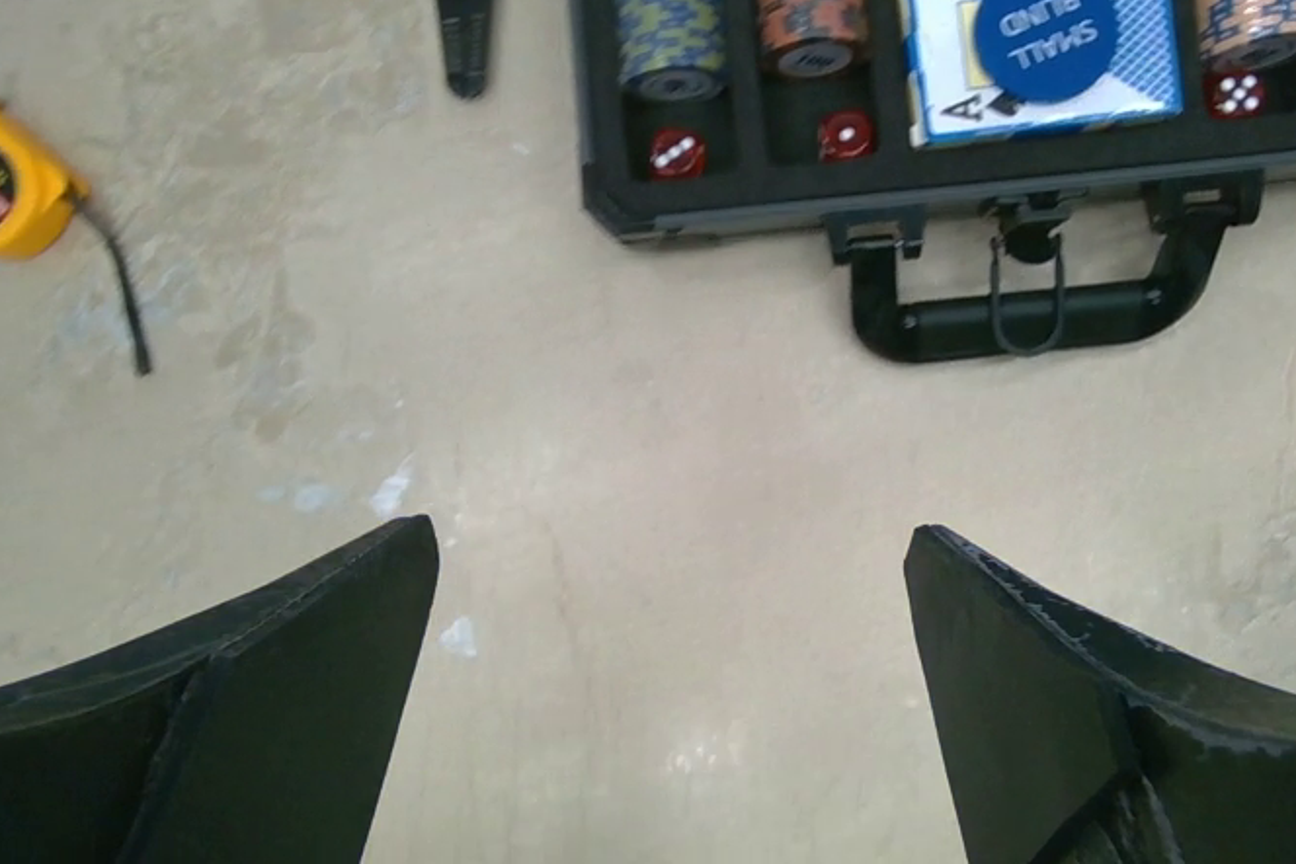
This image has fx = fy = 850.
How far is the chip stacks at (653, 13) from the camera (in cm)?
30.8
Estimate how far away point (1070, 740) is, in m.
0.082
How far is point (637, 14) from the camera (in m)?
0.296
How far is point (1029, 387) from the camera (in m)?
0.353
